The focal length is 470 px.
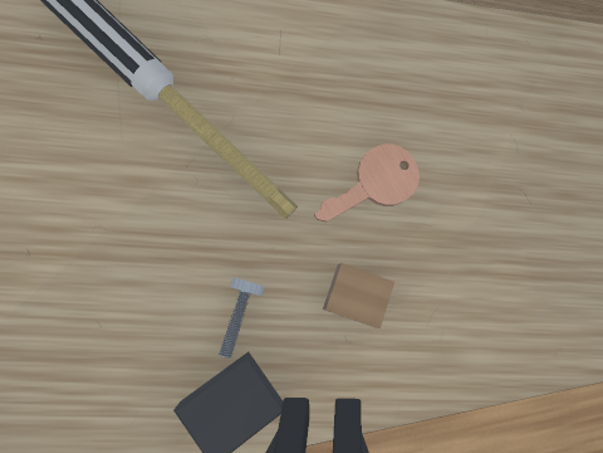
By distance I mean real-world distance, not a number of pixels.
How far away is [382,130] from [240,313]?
0.094m

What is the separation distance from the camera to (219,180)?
0.185 m

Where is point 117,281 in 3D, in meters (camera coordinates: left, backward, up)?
(0.067, -0.177, -0.020)

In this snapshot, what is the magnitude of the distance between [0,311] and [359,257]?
0.130 metres

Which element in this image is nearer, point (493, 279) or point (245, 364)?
point (245, 364)

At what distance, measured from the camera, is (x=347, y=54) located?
0.649 feet

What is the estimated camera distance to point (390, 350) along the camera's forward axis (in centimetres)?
18.1

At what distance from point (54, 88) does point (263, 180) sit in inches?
3.43

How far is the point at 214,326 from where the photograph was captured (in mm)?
177

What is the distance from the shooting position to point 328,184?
18.9cm

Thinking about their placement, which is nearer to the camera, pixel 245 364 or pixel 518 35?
pixel 245 364

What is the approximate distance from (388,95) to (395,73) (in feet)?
0.034

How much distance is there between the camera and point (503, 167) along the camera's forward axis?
197 millimetres

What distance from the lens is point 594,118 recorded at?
20.4cm

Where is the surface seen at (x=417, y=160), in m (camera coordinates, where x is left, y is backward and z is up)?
(-0.049, -0.194, 0.028)

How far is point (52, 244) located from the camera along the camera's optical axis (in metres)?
0.177
